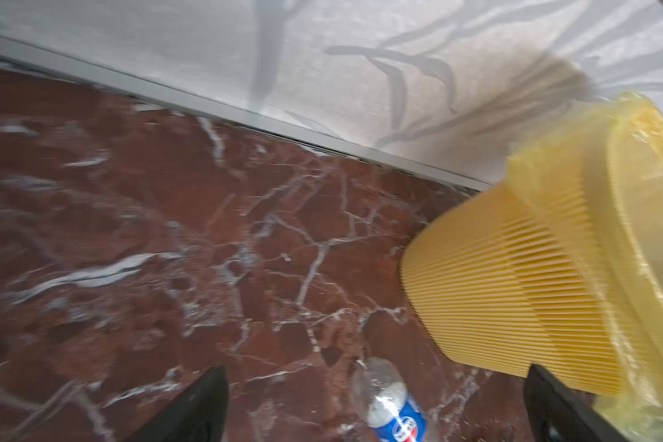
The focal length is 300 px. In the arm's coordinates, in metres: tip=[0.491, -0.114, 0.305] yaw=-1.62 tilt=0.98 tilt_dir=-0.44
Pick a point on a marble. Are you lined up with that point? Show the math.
Marble: at (165, 244)
Spot straight below the gripper: (239, 363)
Error right in the picture ≈ -0.094 m
Error up in the picture ≈ 0.111 m
Picture right, in the arm's axes = (cos(yaw), sin(yaw)) = (cos(-1.62), sin(-1.62)) = (-0.049, -0.999)
Picture up, in the arm's axes = (-sin(yaw), cos(yaw)) = (0.999, -0.049)
Move = error right × picture right + error up × picture up = -0.094 × (-0.049, -0.999) + 0.111 × (0.999, -0.049) = (0.115, 0.088) m
Goal = tip + move = (0.491, -0.114) + (0.115, 0.088) = (0.606, -0.026) m
Length of the move = √(0.115² + 0.088²) = 0.145 m
Lined up (within 0.02 m)? 0.145 ≥ 0.02, so no
